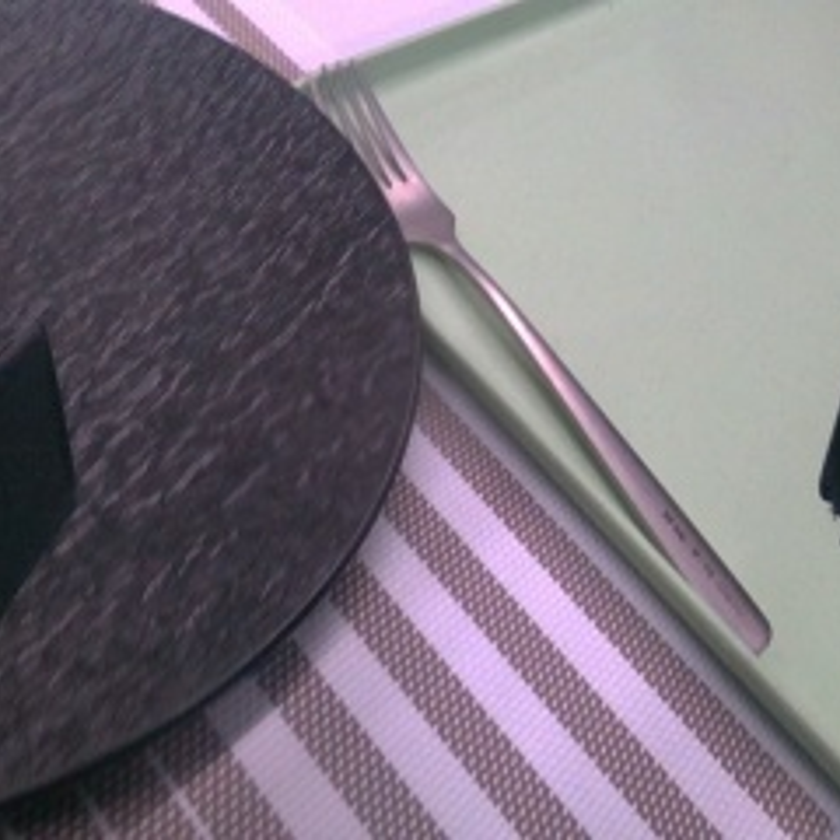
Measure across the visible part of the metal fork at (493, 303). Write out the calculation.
Physical size ≈ 20.3 cm
Endpoints: (323, 75), (752, 650)
Size in pixels = √((752 - 323)² + (650 - 75)²) = 717 px
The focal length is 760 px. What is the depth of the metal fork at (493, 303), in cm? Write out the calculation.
Depth = focal length · physical size / size in pixels = 760 · 20.3 / 717 = 21.5 cm
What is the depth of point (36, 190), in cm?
18.7
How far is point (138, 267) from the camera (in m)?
0.18
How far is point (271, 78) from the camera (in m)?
0.21
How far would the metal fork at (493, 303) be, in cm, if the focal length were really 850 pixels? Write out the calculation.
Depth = focal length · physical size / size in pixels = 850 · 20.3 / 717 = 24.1 cm
